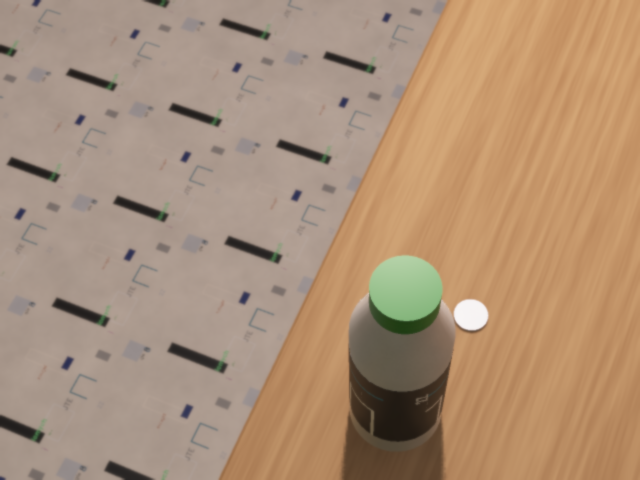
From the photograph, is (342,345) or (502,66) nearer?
(342,345)

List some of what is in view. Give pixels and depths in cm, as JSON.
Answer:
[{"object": "coin", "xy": [470, 315], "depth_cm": 60.4}]

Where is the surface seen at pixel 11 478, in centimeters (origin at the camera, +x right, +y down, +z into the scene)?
(-34.9, 26.9, 128.8)

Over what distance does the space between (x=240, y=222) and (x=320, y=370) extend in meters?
0.862

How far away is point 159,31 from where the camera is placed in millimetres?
1602

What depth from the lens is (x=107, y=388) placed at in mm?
1338

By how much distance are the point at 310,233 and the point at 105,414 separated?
0.336 meters

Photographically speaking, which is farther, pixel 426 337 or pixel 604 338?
pixel 604 338

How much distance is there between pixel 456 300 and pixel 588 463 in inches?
4.29

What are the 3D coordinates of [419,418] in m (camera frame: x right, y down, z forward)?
(0.047, 0.084, 0.535)

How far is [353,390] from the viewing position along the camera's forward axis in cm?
53.7

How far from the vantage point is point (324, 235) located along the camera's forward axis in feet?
4.699

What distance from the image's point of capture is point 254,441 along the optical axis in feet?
1.887

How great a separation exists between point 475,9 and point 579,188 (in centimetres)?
14.1

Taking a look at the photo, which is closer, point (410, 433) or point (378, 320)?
point (378, 320)

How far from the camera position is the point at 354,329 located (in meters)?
0.495

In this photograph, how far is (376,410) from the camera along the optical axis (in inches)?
20.80

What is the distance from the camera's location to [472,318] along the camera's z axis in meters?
0.603
